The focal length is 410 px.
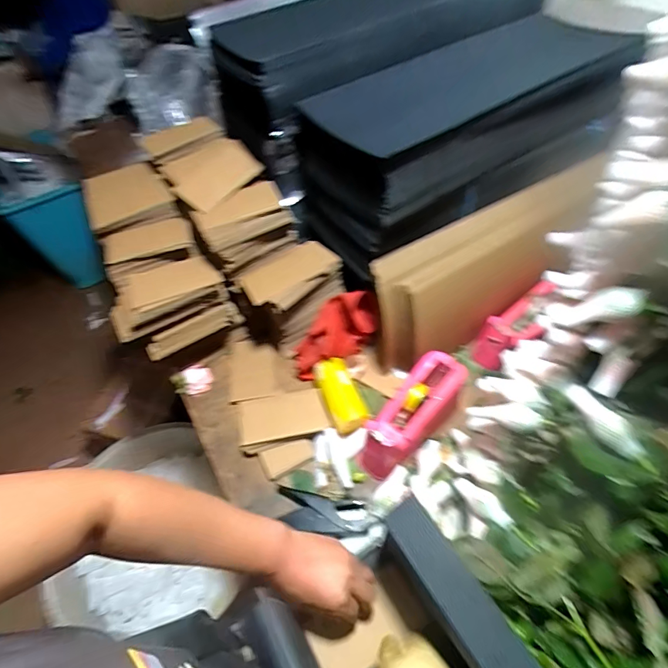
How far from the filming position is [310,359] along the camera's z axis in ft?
2.44

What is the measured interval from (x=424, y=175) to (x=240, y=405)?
49.2 centimetres

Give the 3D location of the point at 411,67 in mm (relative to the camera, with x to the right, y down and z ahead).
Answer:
(121, -417, 639)

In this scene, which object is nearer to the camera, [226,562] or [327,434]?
[226,562]

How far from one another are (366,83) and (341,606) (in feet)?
2.32

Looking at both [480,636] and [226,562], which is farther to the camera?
[226,562]

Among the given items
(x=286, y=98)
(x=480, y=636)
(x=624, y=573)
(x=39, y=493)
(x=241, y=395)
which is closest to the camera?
(x=39, y=493)

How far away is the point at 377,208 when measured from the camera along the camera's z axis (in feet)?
1.81

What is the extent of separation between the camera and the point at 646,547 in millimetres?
414

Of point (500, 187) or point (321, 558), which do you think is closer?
point (321, 558)

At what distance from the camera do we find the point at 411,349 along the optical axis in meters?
0.71

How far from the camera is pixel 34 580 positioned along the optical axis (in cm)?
30.3

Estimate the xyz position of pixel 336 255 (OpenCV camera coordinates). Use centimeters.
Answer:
(0.5, -13.8, 72.0)

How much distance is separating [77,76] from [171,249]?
164.6 centimetres

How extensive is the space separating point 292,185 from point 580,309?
0.51m

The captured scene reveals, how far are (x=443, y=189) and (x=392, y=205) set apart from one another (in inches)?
3.77

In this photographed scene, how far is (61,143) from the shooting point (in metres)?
1.72

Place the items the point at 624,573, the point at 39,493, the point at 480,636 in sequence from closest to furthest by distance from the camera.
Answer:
the point at 39,493 < the point at 480,636 < the point at 624,573

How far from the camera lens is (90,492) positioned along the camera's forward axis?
350 mm

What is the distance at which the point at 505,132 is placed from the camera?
590 mm

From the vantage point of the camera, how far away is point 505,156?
0.62 metres

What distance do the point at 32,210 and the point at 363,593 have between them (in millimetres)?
2187

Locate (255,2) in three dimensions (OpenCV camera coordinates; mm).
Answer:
(-138, -579, 713)
